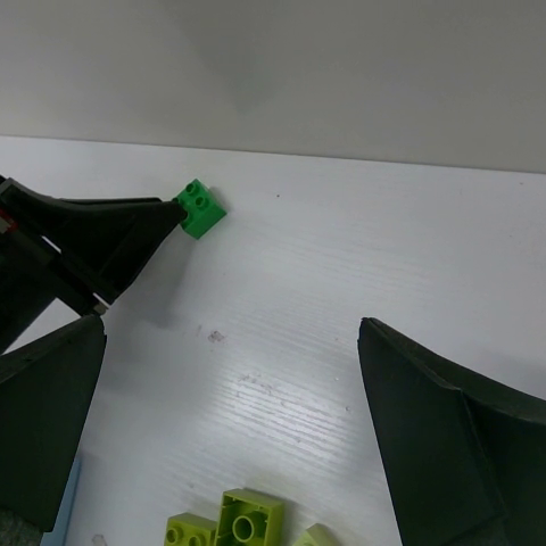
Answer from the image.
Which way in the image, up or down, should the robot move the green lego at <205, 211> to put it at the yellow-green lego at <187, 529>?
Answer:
down
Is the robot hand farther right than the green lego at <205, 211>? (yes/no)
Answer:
yes
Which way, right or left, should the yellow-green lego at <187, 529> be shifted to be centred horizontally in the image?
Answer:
right
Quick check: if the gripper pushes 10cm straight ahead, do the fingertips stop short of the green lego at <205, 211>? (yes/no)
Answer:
yes
